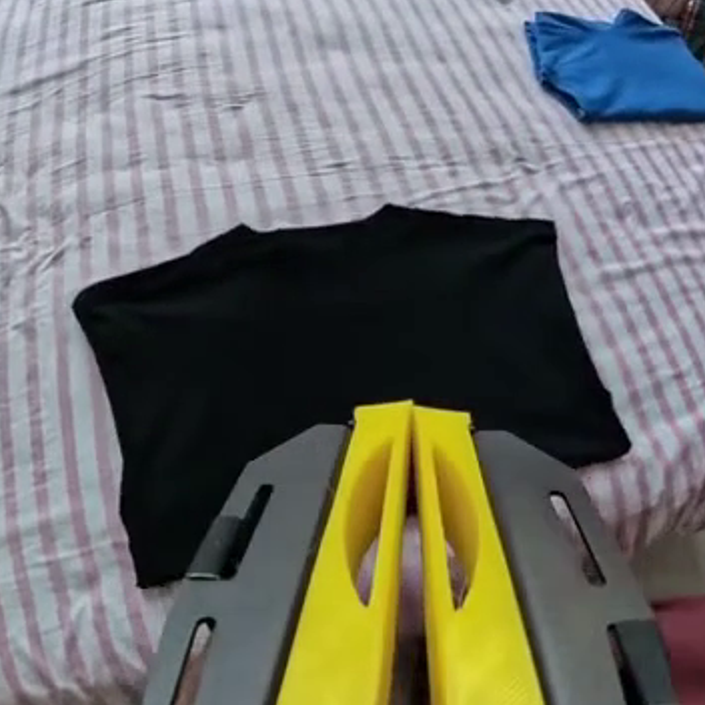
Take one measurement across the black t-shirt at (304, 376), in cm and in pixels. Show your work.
Real size ~ 50.4 cm
Edge pixels: (116, 429), (570, 303)
Size in the image = sqrt((570 - 116)**2 + (429 - 303)**2) = 471 px
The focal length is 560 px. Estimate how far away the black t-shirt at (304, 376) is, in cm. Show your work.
Depth = focal length * real size / size in the image = 560 * 50.4 / 471 = 59.9 cm
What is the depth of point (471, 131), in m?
0.726
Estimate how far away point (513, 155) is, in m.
0.722
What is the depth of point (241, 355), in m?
0.558
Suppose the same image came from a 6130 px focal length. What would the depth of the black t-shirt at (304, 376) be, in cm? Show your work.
Depth = focal length * real size / size in the image = 6130 * 50.4 / 471 = 655.9 cm
